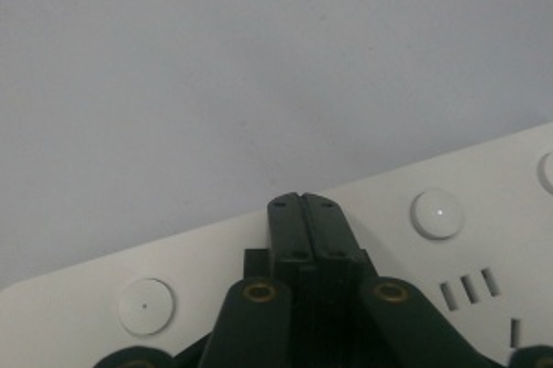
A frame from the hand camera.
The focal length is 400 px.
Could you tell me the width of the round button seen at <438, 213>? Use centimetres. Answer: about 1.4 cm
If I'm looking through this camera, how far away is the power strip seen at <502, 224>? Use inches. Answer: about 4.4 in
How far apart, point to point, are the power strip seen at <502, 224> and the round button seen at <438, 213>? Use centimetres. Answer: about 1.9 cm
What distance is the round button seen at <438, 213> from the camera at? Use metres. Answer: about 0.112 m
